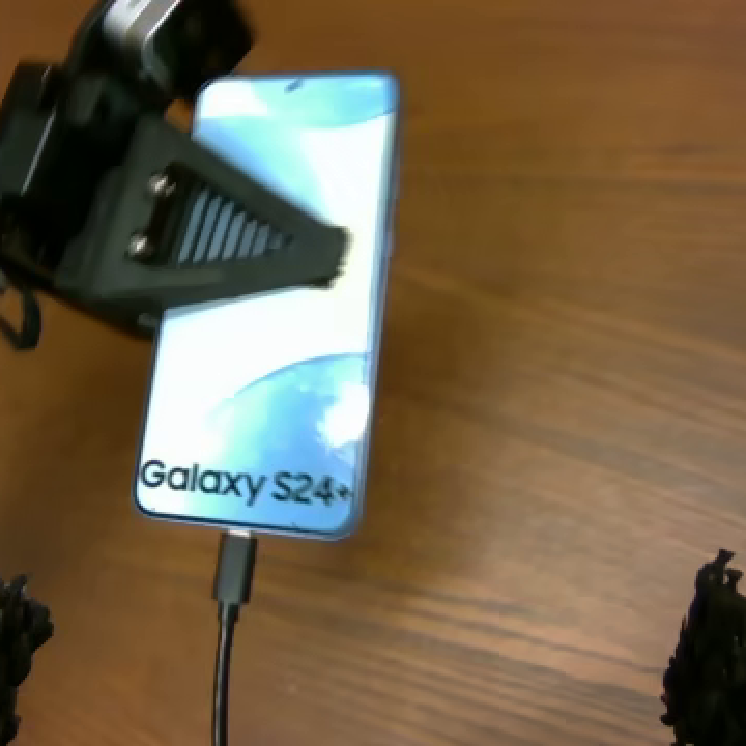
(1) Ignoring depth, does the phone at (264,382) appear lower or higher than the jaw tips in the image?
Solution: Higher
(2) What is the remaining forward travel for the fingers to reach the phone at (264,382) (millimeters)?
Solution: 122mm
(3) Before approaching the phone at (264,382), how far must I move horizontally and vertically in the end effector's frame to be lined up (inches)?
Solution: Left 1.2in / down 0.9in
